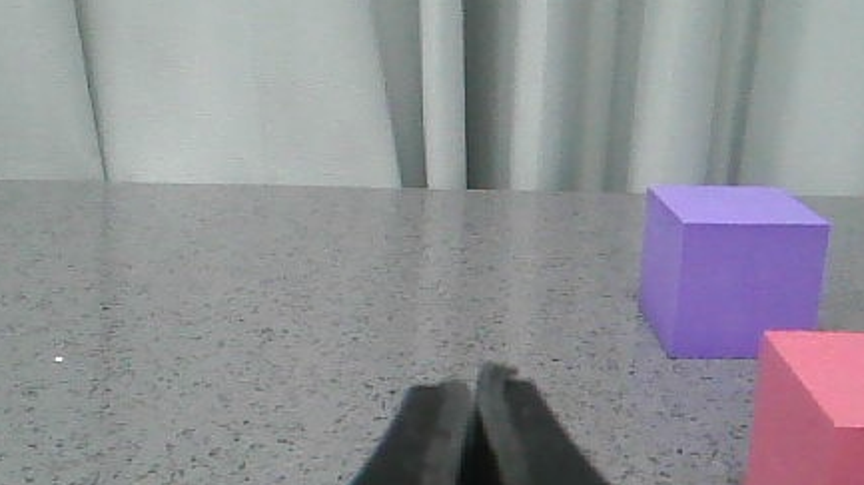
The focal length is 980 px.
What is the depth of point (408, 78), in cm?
66.7
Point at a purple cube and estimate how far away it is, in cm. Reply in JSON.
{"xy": [735, 254], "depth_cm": 39.9}
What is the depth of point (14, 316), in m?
0.438
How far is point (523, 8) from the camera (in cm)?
64.1
